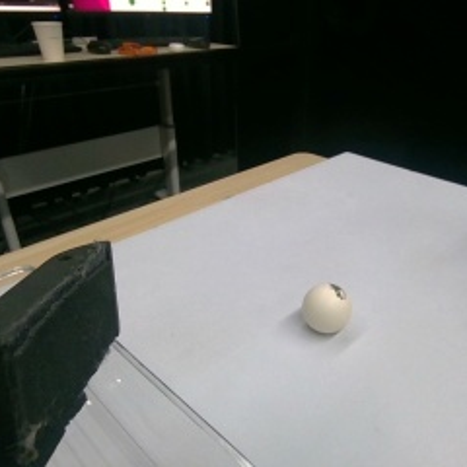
Question: I'd like to know the width of the white ping-pong ball. Write numbers in words.
Answer: four centimetres

Question: How far into the scene is the white ping-pong ball, counting from the camera? Write numbers in words.
Answer: thirty-four centimetres

